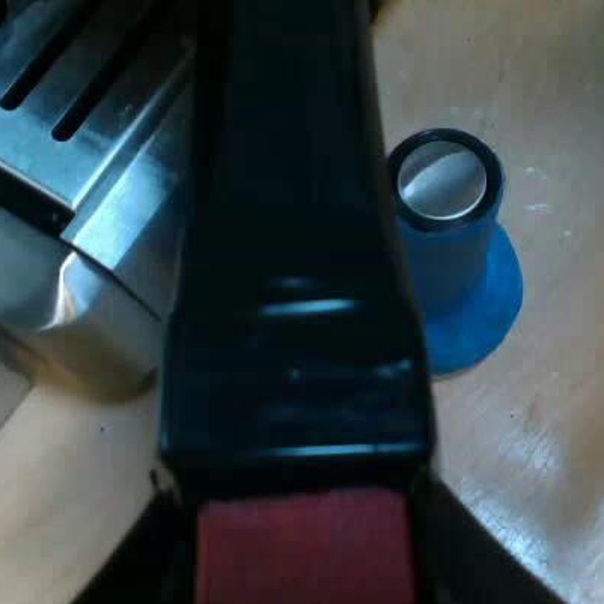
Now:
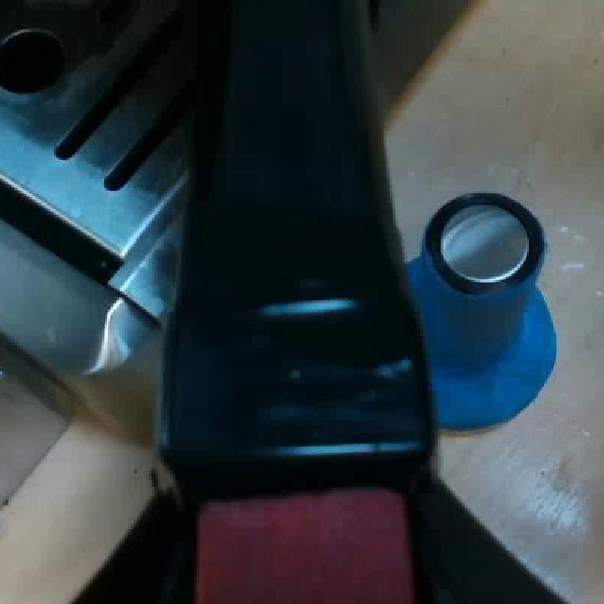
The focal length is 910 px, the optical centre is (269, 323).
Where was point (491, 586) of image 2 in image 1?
on the gripper
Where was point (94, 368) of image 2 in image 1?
[50, 324]
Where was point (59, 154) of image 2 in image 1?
[4, 105]
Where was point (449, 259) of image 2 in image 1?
[405, 197]
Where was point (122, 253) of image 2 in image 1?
[73, 205]
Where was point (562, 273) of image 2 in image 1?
[527, 213]
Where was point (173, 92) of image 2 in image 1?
[121, 37]
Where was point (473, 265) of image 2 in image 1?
[430, 203]
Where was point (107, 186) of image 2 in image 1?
[55, 136]
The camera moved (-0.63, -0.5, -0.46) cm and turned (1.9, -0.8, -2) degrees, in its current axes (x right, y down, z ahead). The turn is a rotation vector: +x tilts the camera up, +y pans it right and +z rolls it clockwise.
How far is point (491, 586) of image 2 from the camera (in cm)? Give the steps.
Match in image 1: it moves with the camera, so can't triangulate
Depth by eye ≈ 8.2 cm
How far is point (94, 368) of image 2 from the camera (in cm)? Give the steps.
Match in image 1: (50, 324)
Lens distortion: small
Without the rotation = (50, 324) rotated by (-1.9, 0.8, 2) degrees = (63, 347)
Parallax in x = 63 - 94 = -31 px
Pixels from centre = 63 - 269 = -206 px
Depth = (focal length · move right - pixels from centre · move ahead) / parallax = (910 · (-0.63) - (-206) · (-0.46)) / (-31) = (-573.3 - 94.76) / (-31) = -668.06 / (-31) = 21.6 cm
